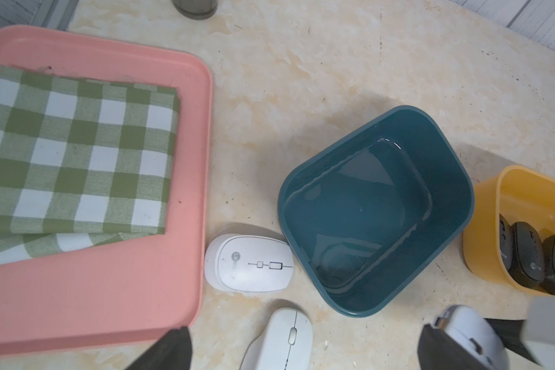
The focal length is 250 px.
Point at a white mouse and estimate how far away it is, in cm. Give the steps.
Location: (275, 364)
Opposite edges: (247, 351), (308, 366)
Size in the image = √((308 − 247)² + (366 − 351)²) = 63 px
Real size ≈ 6.6 cm
Distance from the camera = focal length × real size ÷ size in the image = 250 × 6.6 ÷ 63 = 26.2 cm
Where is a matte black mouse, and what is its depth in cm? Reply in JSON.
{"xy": [526, 270], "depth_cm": 35.9}
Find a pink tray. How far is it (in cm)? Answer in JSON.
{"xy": [113, 294], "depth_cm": 24.9}
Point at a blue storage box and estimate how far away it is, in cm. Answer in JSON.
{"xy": [377, 202], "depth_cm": 35.1}
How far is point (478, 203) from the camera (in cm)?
35.2
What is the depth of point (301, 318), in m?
0.28
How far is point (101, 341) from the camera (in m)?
0.24
